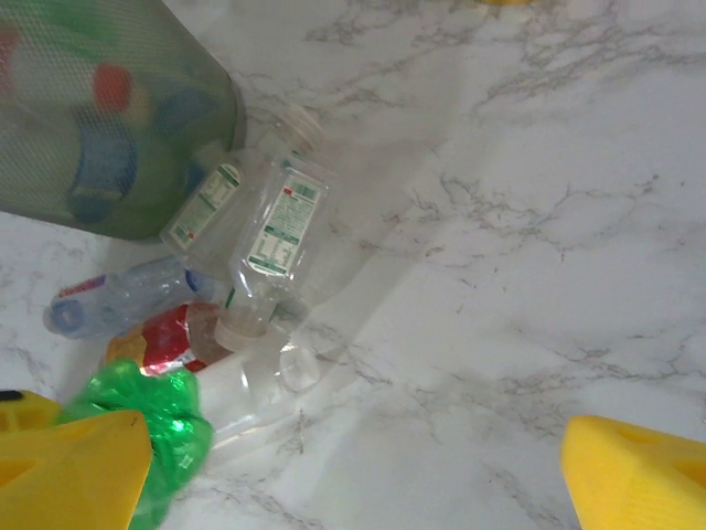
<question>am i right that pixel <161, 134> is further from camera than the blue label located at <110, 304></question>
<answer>no</answer>
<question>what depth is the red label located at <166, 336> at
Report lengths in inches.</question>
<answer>13.5</answer>
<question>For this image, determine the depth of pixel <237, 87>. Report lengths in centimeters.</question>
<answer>44.9</answer>
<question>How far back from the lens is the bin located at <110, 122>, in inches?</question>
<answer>11.8</answer>
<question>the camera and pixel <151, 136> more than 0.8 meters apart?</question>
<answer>no</answer>
